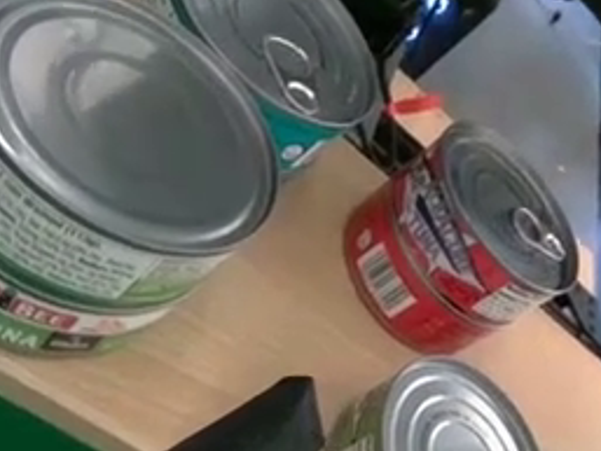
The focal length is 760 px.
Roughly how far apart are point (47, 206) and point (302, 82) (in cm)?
11.3

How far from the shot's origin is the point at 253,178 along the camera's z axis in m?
0.23

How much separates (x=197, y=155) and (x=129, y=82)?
0.082 feet

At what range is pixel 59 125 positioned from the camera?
0.648ft

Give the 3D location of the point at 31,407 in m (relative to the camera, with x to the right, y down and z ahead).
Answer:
(-0.074, 0.052, 0.232)

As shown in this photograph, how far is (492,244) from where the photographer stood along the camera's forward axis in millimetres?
290

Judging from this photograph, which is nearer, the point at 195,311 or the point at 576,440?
the point at 195,311

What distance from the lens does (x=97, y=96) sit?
0.21 metres

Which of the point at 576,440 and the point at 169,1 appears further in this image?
the point at 576,440

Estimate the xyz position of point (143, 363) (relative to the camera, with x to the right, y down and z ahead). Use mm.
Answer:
(-48, 44, 251)

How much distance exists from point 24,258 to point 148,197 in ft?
0.10

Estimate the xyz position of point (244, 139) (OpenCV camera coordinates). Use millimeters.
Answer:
(-15, -25, 231)

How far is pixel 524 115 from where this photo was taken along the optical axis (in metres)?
2.96

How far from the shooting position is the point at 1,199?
189 mm

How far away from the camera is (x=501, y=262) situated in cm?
28.6

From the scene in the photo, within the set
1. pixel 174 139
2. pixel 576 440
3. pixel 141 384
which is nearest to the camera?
pixel 174 139

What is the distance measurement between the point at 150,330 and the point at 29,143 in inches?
3.45

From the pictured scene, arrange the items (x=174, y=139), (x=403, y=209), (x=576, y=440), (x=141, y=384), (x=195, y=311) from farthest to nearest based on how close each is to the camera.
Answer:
1. (x=576, y=440)
2. (x=403, y=209)
3. (x=195, y=311)
4. (x=141, y=384)
5. (x=174, y=139)

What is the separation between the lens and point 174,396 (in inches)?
9.88

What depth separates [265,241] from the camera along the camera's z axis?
0.31 metres

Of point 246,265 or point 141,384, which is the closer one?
point 141,384

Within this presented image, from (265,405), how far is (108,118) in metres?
0.13

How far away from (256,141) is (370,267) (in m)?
0.10
